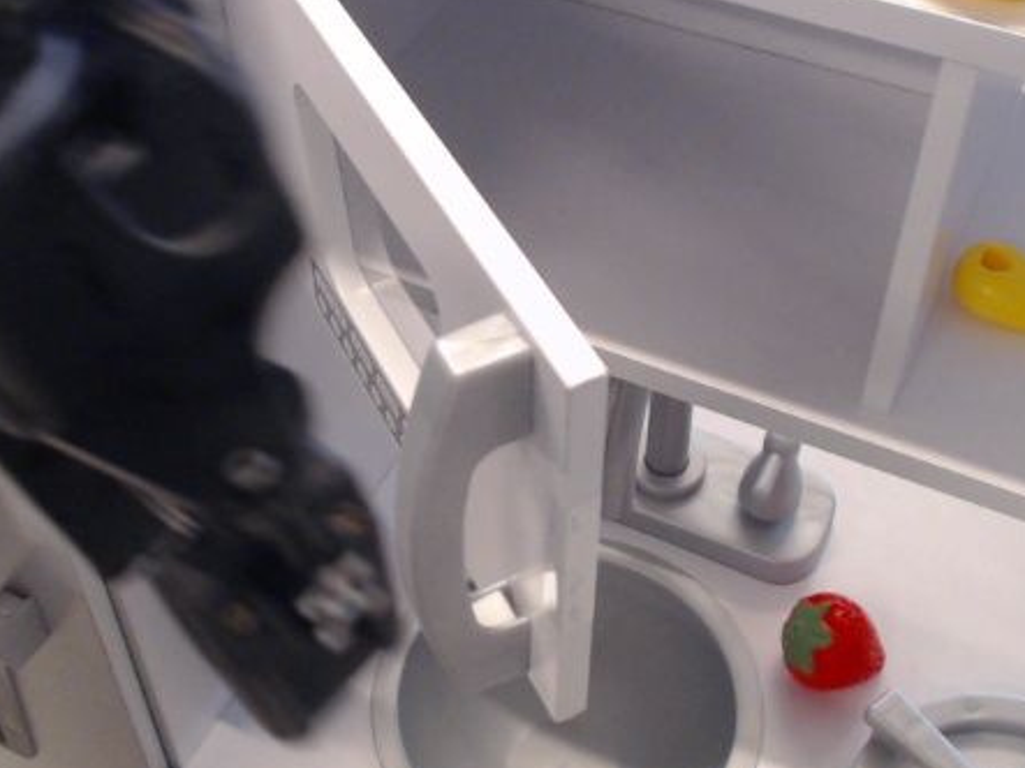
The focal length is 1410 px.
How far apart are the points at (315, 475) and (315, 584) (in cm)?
1.8
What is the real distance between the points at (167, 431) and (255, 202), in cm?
3.7
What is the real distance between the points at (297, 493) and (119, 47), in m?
0.061
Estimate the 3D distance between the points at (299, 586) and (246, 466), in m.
0.025
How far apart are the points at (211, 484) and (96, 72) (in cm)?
5.4
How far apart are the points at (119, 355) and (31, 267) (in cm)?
2.0
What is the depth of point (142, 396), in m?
0.193
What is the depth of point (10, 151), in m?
0.166
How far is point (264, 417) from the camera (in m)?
0.183
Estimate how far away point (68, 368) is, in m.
0.189
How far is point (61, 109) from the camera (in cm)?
17.6
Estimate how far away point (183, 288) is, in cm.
19.9
